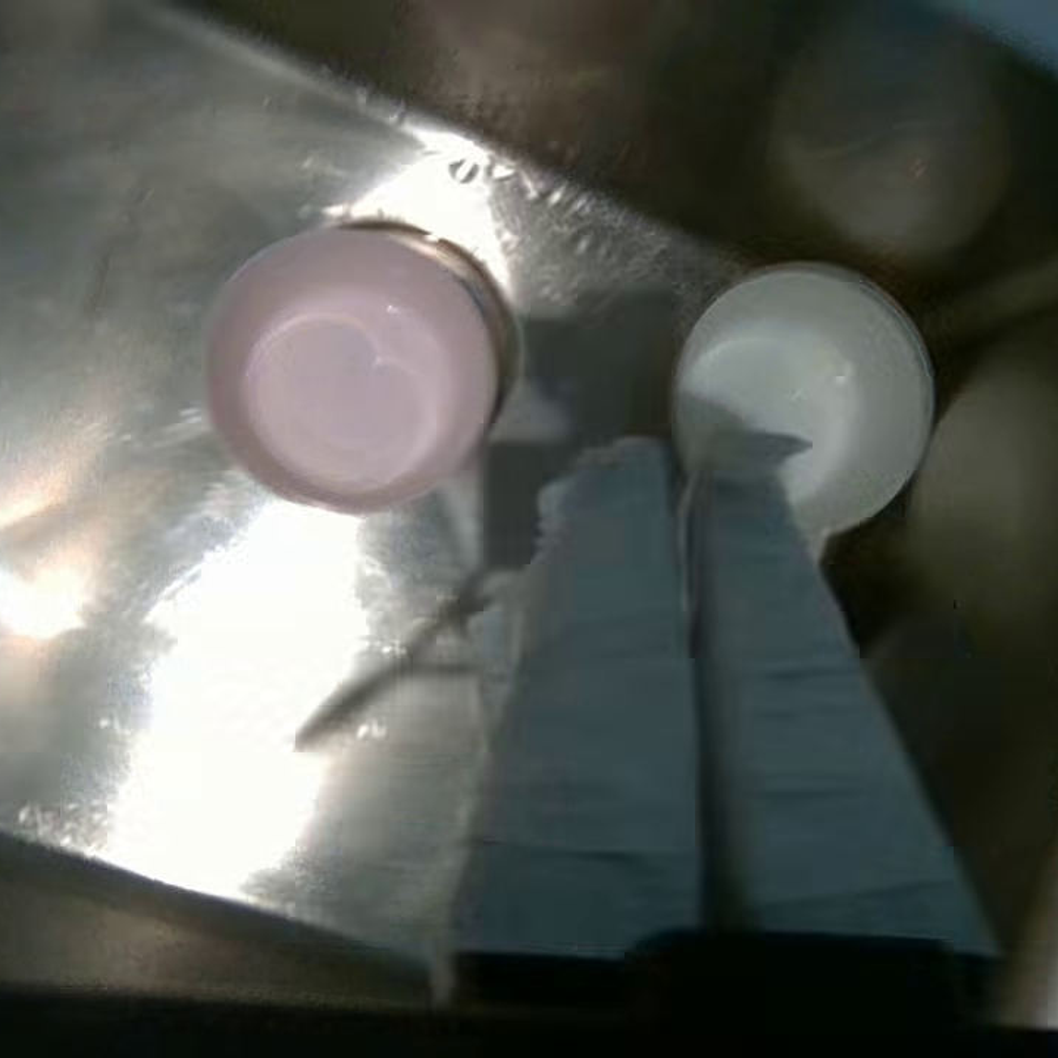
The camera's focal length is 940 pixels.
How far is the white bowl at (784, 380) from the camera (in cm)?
42.2
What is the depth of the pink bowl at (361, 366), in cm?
40.8
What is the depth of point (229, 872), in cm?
40.9
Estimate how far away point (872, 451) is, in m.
0.428
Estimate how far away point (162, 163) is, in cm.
40.1
